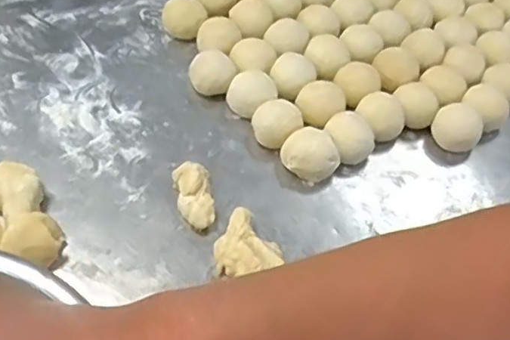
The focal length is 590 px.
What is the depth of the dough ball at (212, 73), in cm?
56.6
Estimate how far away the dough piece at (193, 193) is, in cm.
48.8
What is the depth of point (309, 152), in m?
0.510
